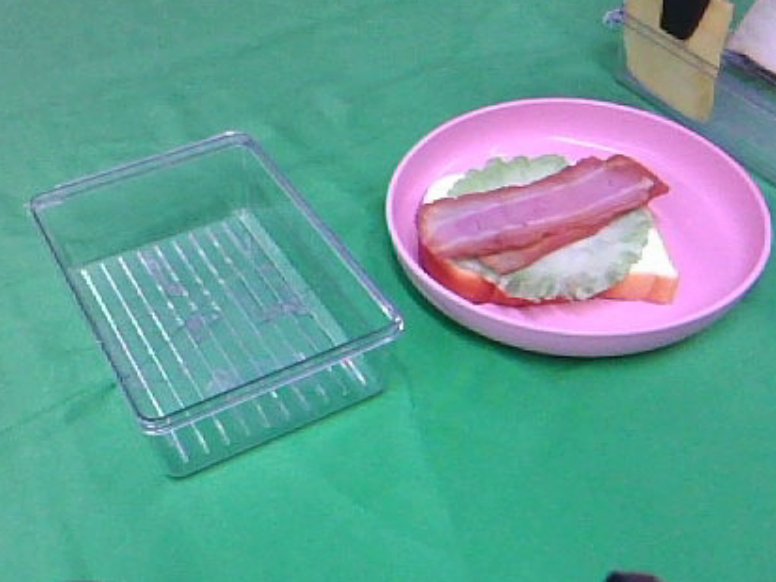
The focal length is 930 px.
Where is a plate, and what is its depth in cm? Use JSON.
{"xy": [714, 219], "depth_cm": 54.1}
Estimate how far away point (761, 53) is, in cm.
64.9
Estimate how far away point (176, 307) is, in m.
0.520
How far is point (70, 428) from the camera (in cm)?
46.6
